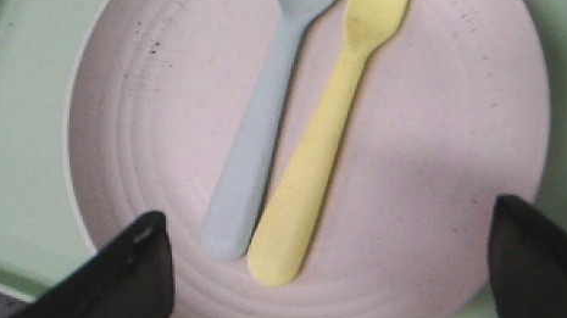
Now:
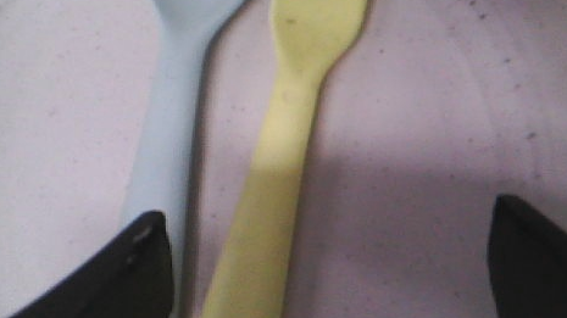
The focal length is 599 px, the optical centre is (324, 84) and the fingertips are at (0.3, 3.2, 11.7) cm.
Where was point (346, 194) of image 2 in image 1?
[375, 125]
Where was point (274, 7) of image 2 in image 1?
[347, 11]
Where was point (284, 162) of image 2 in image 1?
[339, 101]
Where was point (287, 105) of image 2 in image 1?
[345, 66]
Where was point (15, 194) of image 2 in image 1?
[183, 102]
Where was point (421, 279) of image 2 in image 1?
[413, 184]
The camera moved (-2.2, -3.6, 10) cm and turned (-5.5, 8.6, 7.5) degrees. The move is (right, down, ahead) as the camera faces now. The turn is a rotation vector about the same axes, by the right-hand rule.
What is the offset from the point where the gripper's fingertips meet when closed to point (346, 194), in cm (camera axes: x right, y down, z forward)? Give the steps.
In image 1: (375, 125)
Lens distortion: small
With the camera's turn undone = (375, 125) rotated by (5.5, -8.6, -7.5) degrees = (286, 66)
Shift in y = 66 - 194 = -128 px
Pixels from centre = 66 - 84 = -18 px
Depth = (focal length * move down - pixels from centre * move ahead) / shift = (599 * (-3.6) - (-18) * 10) / (-128) = (-2156.4 - (-180)) / (-128) = -1976.4 / (-128) = 15.4 cm
Right of the camera = (x - centre x) * depth / focal length = (346 - 324) * 15.4 / 599 = 0.6 cm
Down from the camera = (y - centre y) * depth / focal length = (194 - 84) * 15.4 / 599 = 2.8 cm
Offset = (right, down, depth) - fingertips = (0.6, 2.8, 15.4) - (0.3, 3.2, 11.7) = (0.3, -0.4, 3.7) cm
Is that point where the fingertips would close? no
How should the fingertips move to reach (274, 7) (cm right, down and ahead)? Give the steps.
In image 1: (347, 11)
Lens distortion: small
With the camera's turn undone = (347, 11) rotated by (5.5, -8.6, -7.5) degrees = (243, -45)
Shift in y = -45 - 7 = -52 px
Pixels from centre = -45 - 84 = -129 px
Depth = (focal length * move down - pixels from centre * move ahead) / shift = (599 * (-3.6) - (-129) * 10) / (-52) = (-2156.4 - (-1290)) / (-52) = -866.4 / (-52) = 16.7 cm
Right of the camera = (x - centre x) * depth / focal length = (274 - 324) * 16.7 / 599 = -1.4 cm
Down from the camera = (y - centre y) * depth / focal length = (7 - 84) * 16.7 / 599 = -2.1 cm
Offset = (right, down, depth) - fingertips = (-1.4, -2.1, 16.7) - (0.3, 3.2, 11.7) = (-1.7, -5.3, 5.0) cm
Is that point where the fingertips would close? no
